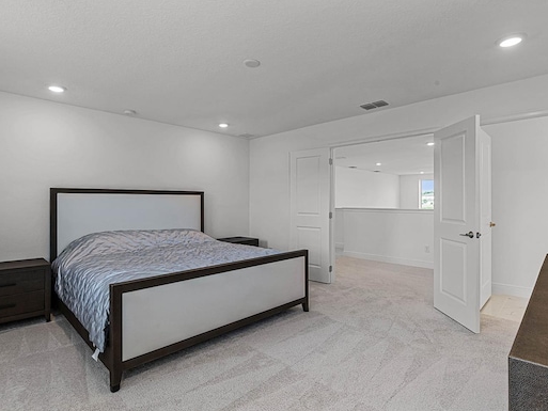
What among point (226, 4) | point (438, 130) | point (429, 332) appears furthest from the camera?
point (438, 130)

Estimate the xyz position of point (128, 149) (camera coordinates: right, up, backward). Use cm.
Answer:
(-199, 76, -438)

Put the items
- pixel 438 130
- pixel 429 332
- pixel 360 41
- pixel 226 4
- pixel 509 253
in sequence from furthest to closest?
pixel 509 253 > pixel 438 130 > pixel 429 332 > pixel 360 41 > pixel 226 4

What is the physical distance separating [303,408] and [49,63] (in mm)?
3245

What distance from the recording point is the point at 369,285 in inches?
186

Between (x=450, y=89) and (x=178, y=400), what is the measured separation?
12.0ft

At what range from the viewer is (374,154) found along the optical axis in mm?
7134

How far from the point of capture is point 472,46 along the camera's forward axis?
250 centimetres

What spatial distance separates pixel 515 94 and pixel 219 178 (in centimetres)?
402

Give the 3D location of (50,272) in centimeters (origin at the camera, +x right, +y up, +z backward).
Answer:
(-225, -68, -324)

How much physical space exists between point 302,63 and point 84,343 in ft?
9.92

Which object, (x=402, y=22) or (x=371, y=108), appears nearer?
(x=402, y=22)

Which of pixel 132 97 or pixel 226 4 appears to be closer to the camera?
pixel 226 4

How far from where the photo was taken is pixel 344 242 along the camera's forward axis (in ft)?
24.0

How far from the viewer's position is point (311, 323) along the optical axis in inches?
129

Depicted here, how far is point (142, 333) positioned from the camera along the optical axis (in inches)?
89.7

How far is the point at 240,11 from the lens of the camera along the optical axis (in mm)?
1986

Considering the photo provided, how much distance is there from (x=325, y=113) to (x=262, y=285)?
2442 mm

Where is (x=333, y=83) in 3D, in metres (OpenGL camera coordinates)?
(0.59, 1.21, -3.23)

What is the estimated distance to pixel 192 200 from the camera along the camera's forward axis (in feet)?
16.3

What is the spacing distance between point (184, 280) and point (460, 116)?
3269 millimetres

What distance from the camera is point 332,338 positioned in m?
2.91

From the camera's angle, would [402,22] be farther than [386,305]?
No
